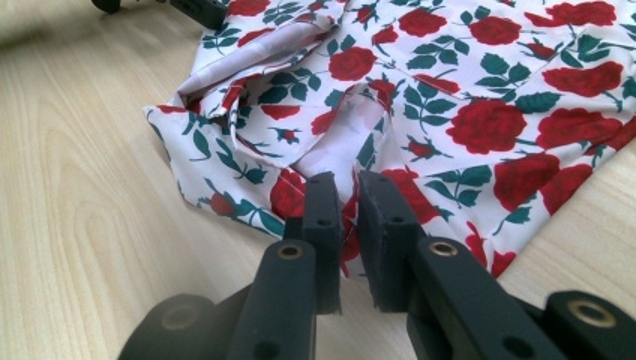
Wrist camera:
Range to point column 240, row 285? 0.141m.
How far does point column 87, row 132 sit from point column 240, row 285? 0.162m.
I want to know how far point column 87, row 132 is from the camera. 0.217m.
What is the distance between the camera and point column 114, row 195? 0.183m.
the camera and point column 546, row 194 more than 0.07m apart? Yes.
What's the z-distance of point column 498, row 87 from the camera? 0.185m.
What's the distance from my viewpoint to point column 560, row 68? 0.188m.
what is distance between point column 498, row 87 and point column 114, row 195 0.226m.
